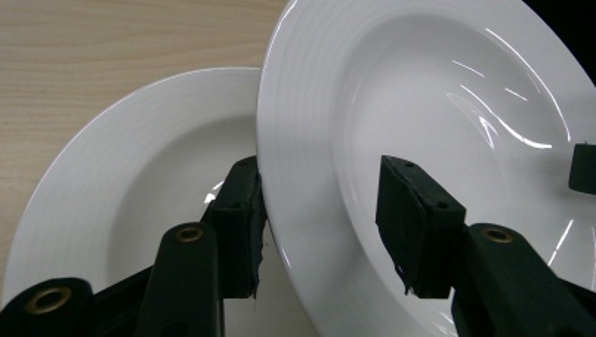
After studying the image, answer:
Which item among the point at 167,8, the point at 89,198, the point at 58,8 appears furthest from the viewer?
the point at 167,8

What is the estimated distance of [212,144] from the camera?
0.182m

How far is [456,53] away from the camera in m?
0.170

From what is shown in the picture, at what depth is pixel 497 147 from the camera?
0.179 m

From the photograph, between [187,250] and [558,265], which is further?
[558,265]

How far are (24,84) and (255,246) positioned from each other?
199 millimetres

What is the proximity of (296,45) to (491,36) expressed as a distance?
12.6 cm

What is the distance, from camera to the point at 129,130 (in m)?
0.154

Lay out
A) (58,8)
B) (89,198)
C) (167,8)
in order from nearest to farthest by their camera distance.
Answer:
(89,198), (58,8), (167,8)

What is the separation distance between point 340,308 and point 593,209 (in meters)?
0.166

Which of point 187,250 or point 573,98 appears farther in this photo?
point 573,98

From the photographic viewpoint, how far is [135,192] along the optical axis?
14.9cm

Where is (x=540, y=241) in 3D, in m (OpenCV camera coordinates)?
(0.128, 0.039, 0.168)

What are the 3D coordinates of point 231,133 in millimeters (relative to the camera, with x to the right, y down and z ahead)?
(-39, -20, 187)

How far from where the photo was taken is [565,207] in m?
0.171

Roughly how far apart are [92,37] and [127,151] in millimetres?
125

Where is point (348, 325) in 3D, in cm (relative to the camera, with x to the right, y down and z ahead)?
(1.3, 4.2, 8.5)

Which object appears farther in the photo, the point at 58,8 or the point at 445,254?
the point at 58,8

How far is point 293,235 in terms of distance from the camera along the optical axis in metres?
0.090

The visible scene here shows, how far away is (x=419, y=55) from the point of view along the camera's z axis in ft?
0.535

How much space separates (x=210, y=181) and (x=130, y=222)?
5.0 centimetres

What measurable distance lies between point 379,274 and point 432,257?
2.5 cm

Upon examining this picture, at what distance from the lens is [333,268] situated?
9.0 cm
